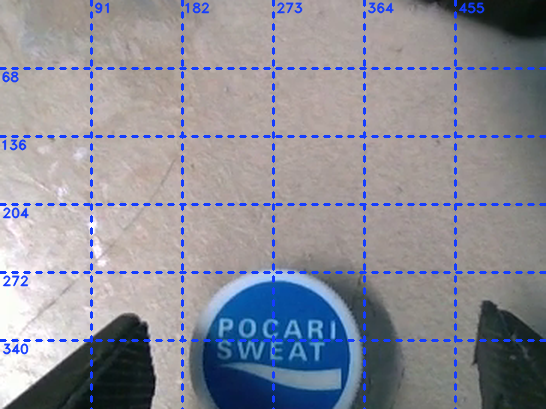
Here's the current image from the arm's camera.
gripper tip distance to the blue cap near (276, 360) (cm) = 0.9
